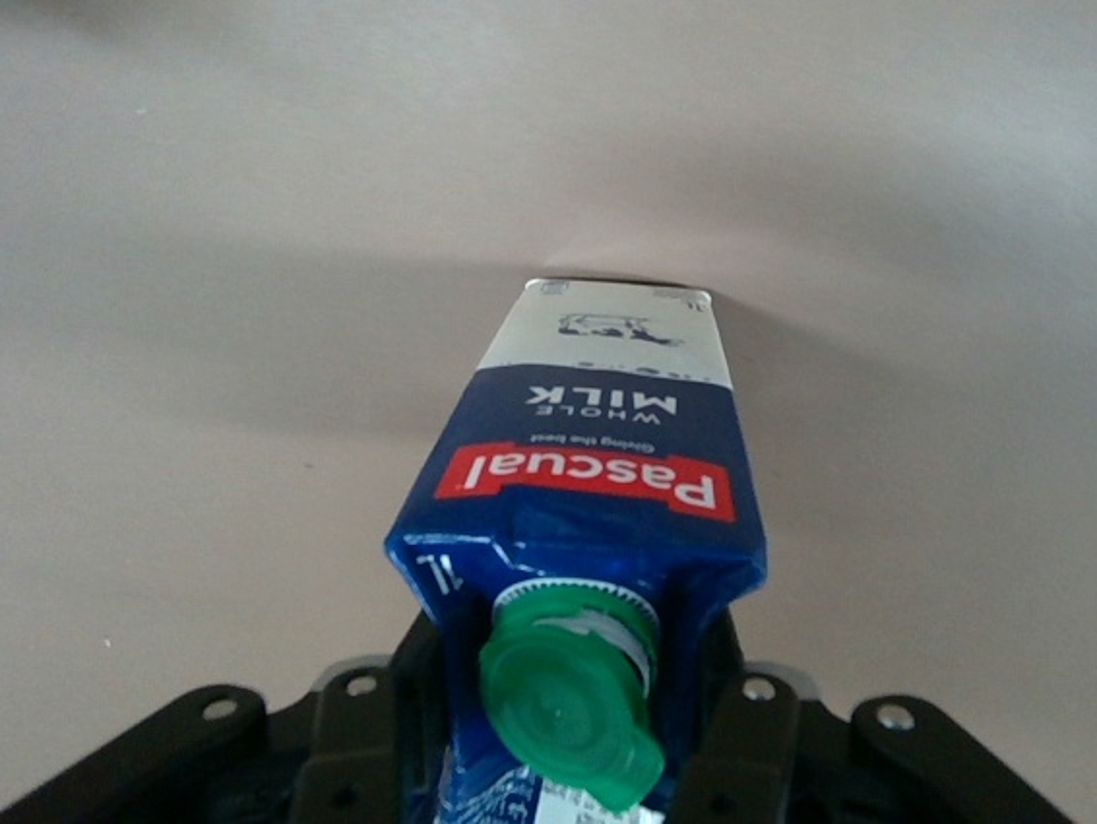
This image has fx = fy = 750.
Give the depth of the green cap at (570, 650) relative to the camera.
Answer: around 113 millimeters
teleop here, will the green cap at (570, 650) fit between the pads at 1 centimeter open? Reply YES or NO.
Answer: NO
